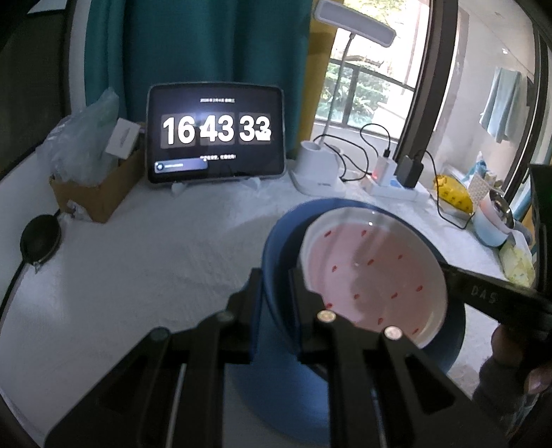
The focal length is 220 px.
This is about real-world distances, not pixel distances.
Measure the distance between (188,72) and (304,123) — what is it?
0.253 m

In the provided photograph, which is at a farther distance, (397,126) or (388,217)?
(397,126)

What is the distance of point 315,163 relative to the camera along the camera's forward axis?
38.5cm

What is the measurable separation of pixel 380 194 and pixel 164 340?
45.7 centimetres

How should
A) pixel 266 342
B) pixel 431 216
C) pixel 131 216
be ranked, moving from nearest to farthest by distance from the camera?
pixel 266 342
pixel 131 216
pixel 431 216

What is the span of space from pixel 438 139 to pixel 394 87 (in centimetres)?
73.7

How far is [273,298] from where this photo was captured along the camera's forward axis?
10.9 cm

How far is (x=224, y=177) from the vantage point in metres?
0.351

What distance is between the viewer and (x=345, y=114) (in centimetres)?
178.9

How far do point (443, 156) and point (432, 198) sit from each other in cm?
211.3

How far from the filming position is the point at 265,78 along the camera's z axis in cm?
33.5

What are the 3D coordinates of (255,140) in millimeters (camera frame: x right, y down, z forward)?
(-36, -145, 358)

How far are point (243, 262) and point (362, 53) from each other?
212.3cm

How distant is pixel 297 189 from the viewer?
387mm

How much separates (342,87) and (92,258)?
209.2 centimetres

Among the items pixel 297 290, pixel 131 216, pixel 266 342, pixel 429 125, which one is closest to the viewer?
pixel 297 290

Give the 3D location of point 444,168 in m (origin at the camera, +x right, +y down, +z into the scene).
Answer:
(1.968, -0.639, 1.891)

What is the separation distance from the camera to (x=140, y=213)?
27.3 centimetres

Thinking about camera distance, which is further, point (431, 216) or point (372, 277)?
point (431, 216)

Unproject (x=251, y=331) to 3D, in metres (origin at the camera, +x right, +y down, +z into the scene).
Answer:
(-0.009, 0.040, 0.073)

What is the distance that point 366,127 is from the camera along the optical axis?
1901mm

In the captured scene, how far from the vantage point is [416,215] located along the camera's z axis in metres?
0.395
